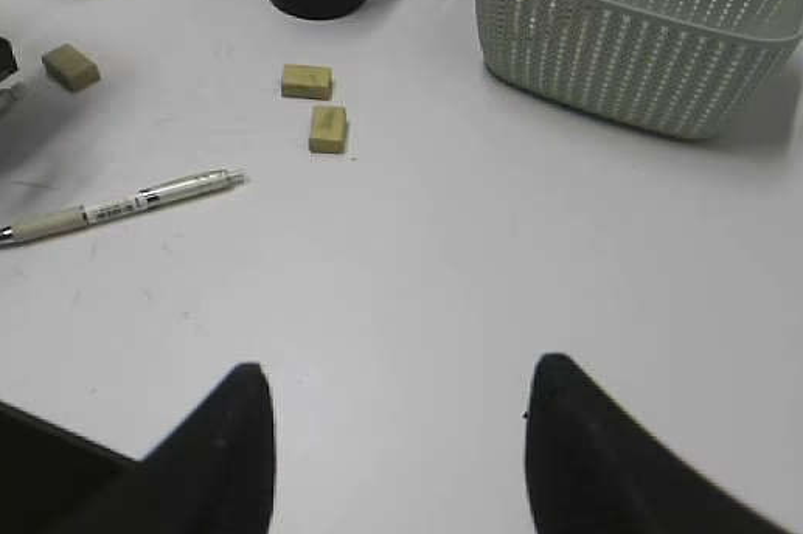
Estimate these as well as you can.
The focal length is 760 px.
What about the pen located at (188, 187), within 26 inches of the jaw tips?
Yes

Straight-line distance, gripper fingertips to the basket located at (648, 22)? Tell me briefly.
Close to 14.8 inches.

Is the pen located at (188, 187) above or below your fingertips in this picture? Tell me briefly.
In the picture, the pen located at (188, 187) is above the fingertips.

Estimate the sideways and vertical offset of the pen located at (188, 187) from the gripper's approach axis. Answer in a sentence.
Move 4.7 inches left and 2.9 inches down.

